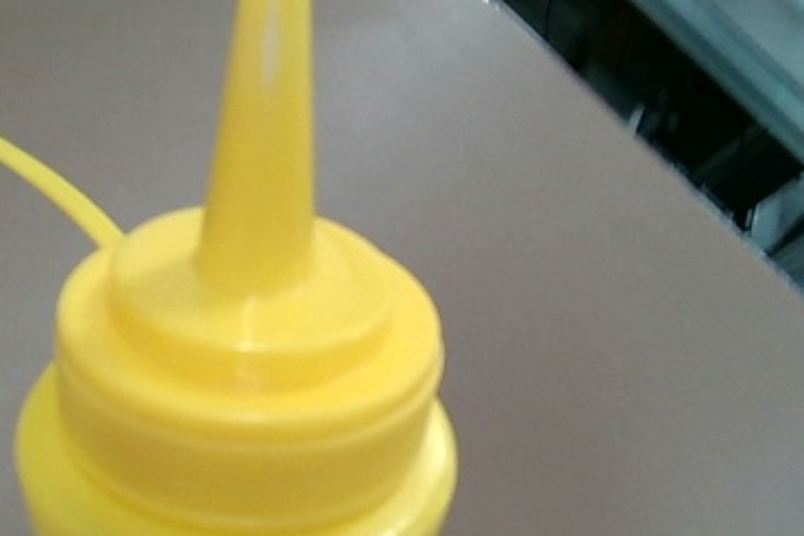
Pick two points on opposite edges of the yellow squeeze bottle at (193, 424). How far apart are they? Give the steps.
Real size: about 4.1 cm
Edge pixels: (19, 461), (439, 373)
Size in pixels = sqrt((439 - 19)^2 + (461 - 373)^2) = 429 px
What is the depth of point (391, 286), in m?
0.079
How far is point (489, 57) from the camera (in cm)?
75.8
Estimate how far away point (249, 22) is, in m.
0.070
